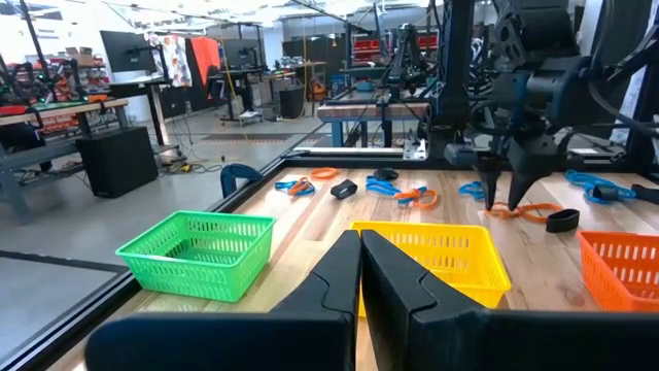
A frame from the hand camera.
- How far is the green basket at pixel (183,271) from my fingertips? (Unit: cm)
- 31.0 cm
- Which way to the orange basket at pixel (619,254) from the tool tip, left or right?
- right
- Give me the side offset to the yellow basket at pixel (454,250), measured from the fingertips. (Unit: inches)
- right by 5.1 in
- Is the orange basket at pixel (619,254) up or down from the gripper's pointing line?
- down
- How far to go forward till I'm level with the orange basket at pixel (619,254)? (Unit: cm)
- 18.6 cm
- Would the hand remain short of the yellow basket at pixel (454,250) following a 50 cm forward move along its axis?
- no
